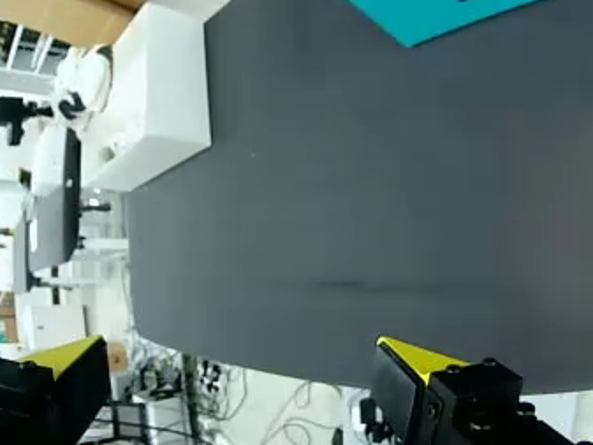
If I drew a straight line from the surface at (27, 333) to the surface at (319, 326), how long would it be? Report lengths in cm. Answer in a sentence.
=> As the crow flies, the surface at (27, 333) to the surface at (319, 326) is 401.2 cm.
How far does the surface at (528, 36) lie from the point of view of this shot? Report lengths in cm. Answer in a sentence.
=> The estimated depth of the surface at (528, 36) from the camera is 31.4 cm.
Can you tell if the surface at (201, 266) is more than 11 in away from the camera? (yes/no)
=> yes
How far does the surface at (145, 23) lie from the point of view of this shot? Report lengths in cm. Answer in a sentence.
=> From the lens, the surface at (145, 23) is about 61.3 cm away.
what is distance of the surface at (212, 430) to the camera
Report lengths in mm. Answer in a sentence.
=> In camera coordinates, the surface at (212, 430) has a depth of 1856 mm.
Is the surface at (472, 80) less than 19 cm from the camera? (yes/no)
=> no
